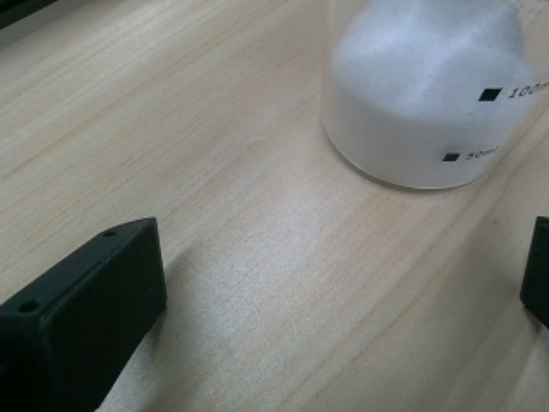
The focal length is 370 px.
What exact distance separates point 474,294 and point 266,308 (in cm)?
7.0

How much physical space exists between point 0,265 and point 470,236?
0.546 ft

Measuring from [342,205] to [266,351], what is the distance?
58 mm

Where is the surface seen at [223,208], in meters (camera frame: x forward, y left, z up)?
(0.141, 0.019, -0.001)

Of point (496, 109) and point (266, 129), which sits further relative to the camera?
point (266, 129)

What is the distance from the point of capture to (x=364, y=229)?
13.3cm

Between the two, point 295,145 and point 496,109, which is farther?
point 295,145

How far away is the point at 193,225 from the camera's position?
139mm

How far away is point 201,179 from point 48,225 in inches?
2.26

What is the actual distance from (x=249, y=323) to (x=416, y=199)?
0.246 feet

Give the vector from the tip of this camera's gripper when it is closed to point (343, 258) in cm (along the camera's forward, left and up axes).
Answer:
(1.7, -0.5, -1.1)

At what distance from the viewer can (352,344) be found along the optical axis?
116 millimetres

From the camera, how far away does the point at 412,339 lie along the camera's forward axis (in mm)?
115

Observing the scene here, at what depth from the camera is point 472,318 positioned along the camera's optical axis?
0.381 ft

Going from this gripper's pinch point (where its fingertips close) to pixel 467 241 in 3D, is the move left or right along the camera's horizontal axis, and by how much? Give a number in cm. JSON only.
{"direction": "right", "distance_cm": 5.0}

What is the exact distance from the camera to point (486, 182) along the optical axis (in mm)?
137

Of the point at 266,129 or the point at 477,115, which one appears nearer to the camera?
the point at 477,115

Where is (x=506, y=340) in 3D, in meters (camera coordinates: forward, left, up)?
(0.112, -0.074, -0.043)

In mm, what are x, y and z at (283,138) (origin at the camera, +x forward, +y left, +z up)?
(154, -4, 28)

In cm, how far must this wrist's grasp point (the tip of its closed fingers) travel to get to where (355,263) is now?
2.2

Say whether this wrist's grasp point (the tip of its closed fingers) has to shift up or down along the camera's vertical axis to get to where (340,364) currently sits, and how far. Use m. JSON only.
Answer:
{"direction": "down", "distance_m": 0.042}

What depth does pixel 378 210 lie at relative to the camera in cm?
13.6

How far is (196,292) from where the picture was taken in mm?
127

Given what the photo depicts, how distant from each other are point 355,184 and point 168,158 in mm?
75

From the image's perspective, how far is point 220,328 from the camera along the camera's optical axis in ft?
0.398
